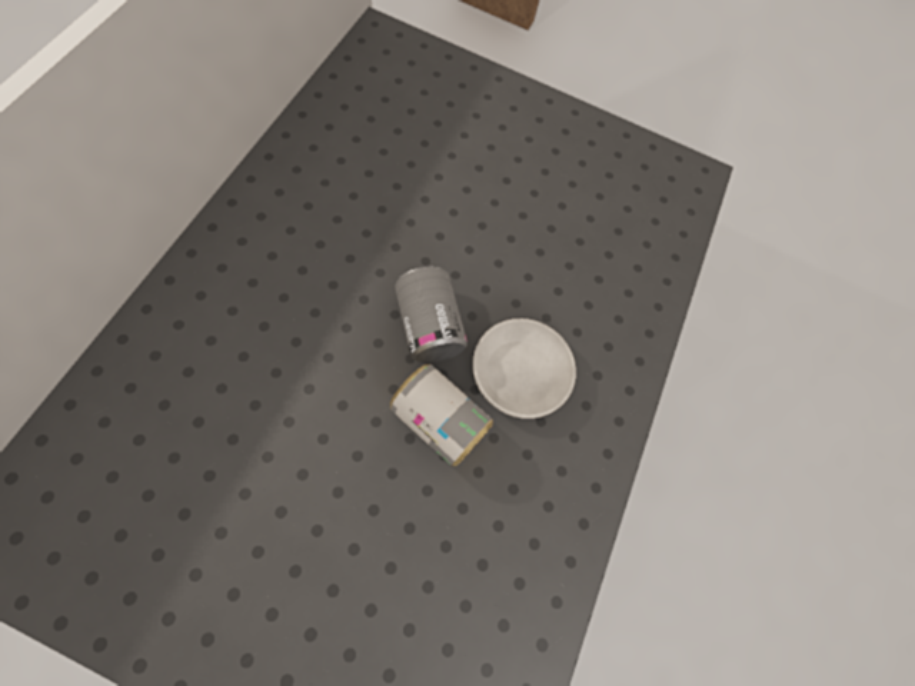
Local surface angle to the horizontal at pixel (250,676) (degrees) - 0°
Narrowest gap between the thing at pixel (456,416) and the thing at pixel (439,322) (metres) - 0.015m
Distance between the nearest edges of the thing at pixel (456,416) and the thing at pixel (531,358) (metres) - 0.020m
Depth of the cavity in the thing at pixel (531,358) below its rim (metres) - 0.028m
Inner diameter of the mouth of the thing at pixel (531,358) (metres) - 0.130m
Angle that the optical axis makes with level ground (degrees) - 67°
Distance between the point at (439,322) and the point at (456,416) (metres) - 0.121m
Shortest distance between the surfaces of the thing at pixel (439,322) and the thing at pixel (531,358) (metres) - 0.014m
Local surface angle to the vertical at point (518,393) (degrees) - 90°
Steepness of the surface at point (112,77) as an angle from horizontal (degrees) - 90°
